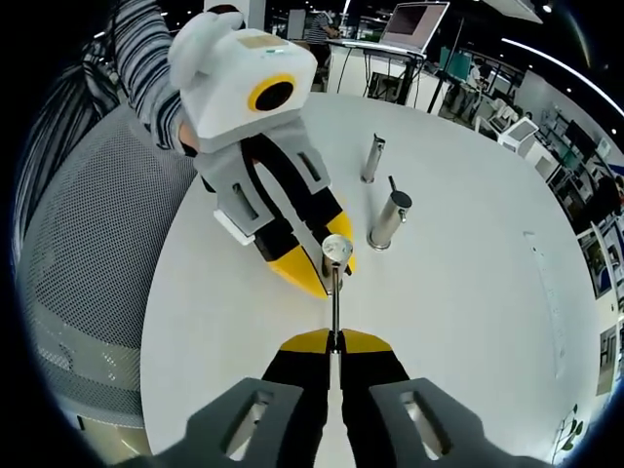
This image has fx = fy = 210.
Work out how far the spot at pixel (292, 323) is from the spot at pixel (158, 325). Report lengths in inches. Tell me briefly. Answer: Estimated: 5.3 inches.
Between the spot at pixel (292, 323) and the spot at pixel (364, 271), which is at greater depth? Tell me briefly. Answer: The spot at pixel (364, 271) is farther.
How far away from the viewer does the spot at pixel (460, 129) sit in inches? Tell me briefly. Answer: That's 18.8 inches.
